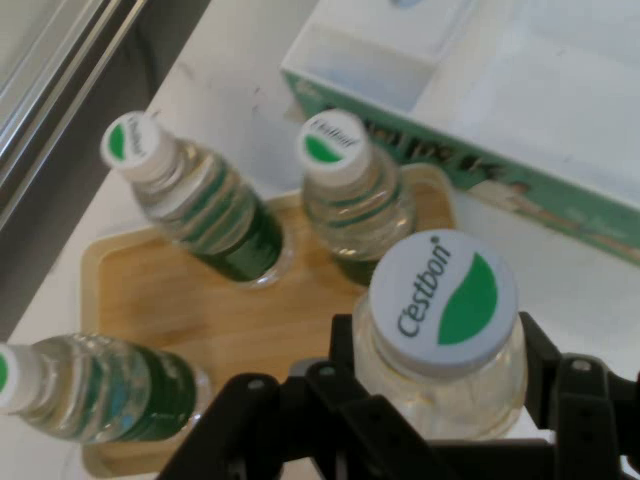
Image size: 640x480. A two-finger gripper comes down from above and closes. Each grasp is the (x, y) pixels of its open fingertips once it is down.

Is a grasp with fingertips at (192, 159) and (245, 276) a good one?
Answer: No

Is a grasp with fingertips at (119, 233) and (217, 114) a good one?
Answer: Yes

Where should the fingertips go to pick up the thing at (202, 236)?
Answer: [[113, 217], [216, 130]]

